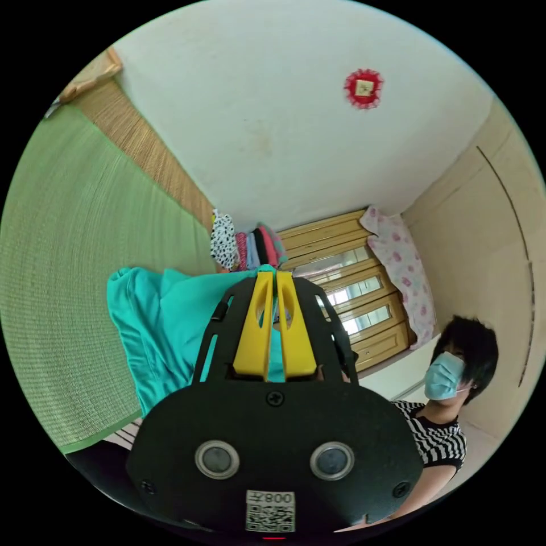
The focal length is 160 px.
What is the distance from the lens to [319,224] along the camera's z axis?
84.30 inches

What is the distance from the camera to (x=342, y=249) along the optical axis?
207.1cm

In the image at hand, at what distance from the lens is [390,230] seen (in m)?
2.067

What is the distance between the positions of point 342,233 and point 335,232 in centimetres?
11.0

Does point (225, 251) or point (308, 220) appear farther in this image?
point (308, 220)

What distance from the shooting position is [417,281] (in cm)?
186.9

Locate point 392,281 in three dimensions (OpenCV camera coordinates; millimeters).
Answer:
(1563, 44, 1848)

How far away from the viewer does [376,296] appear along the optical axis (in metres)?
1.997

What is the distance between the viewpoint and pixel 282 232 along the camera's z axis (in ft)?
7.066

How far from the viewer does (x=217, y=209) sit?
1.341m

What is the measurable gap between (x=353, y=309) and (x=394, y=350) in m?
0.969

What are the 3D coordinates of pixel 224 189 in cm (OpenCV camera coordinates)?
(-42.5, -72.2, 115.9)

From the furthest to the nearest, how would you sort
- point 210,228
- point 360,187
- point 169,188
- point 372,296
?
1. point 372,296
2. point 360,187
3. point 210,228
4. point 169,188

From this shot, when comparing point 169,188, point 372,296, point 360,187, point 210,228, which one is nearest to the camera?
point 169,188

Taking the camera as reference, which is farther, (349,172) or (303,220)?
(303,220)

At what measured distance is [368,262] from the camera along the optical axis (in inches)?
81.30

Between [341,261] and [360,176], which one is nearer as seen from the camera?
[360,176]

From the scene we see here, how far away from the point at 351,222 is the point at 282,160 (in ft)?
4.932

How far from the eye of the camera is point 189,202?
2.805ft

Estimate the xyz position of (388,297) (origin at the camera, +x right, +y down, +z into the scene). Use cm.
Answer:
(162.0, 28.6, 198.4)

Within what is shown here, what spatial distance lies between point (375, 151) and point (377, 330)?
2.164 m

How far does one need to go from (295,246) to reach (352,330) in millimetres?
1362

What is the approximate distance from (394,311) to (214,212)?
2.583 m
